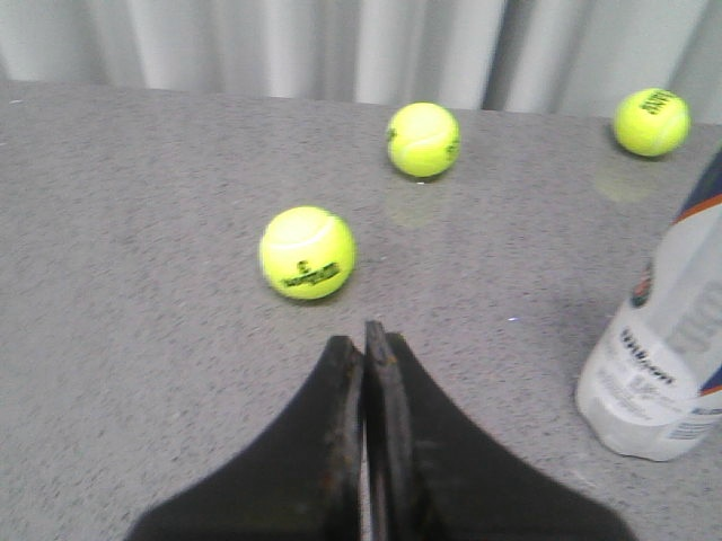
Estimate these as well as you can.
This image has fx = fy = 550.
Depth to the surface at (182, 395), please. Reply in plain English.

Looks like 35.0 cm.

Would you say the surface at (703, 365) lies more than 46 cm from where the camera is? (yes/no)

no

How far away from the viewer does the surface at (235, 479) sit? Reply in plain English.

The surface at (235, 479) sits about 6.4 cm away.

